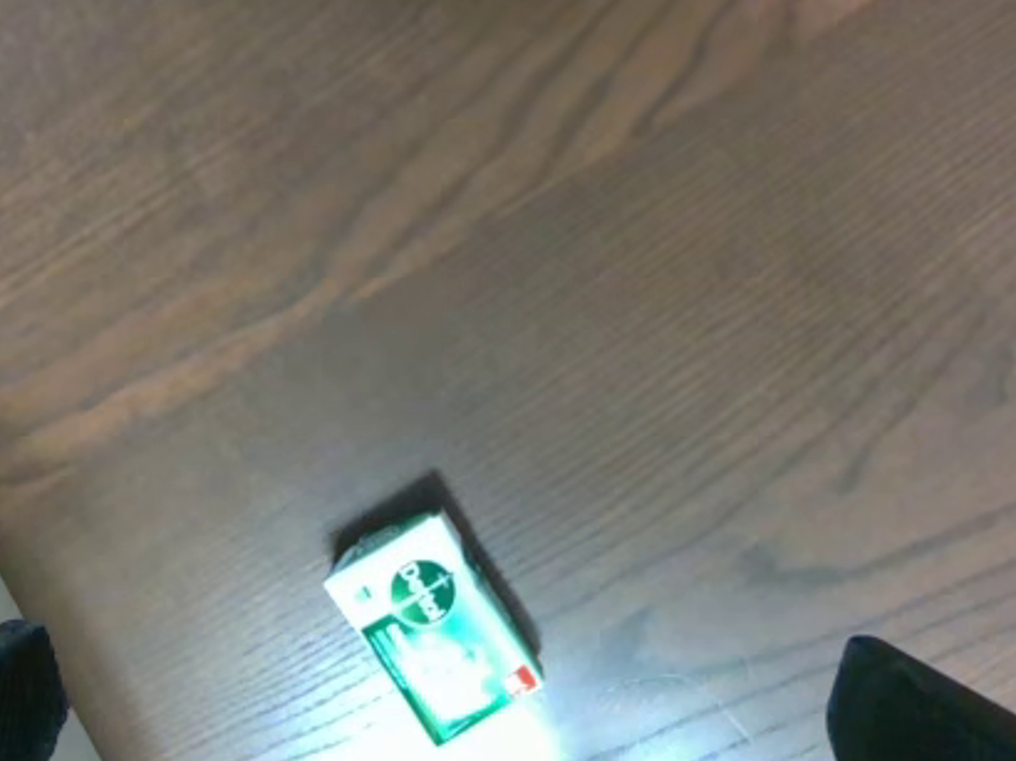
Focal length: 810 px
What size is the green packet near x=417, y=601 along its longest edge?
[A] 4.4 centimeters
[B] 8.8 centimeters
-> [B] 8.8 centimeters
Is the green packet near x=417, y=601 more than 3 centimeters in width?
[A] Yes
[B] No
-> [A] Yes
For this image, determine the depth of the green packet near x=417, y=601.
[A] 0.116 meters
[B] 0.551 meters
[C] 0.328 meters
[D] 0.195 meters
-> [C] 0.328 meters
